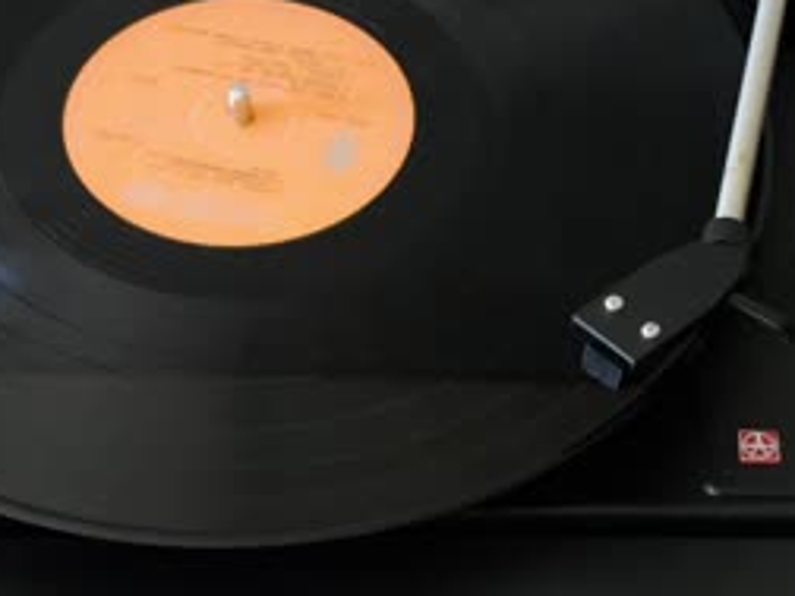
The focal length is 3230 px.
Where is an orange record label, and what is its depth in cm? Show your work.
Pixel: (238, 121)
Endpoints: (64, 127), (414, 115)
Apparent size = sqrt((414 - 64)**2 + (127 - 115)**2) = 350 px
Physical size ~ 10.1 cm
Distance = focal length * physical size / apparent size = 3230 * 10.1 / 350 = 93.2 cm
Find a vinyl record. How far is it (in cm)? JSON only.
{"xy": [216, 162], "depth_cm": 92.2}
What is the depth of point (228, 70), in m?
0.946
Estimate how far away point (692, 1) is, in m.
0.925
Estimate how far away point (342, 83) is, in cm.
94.3
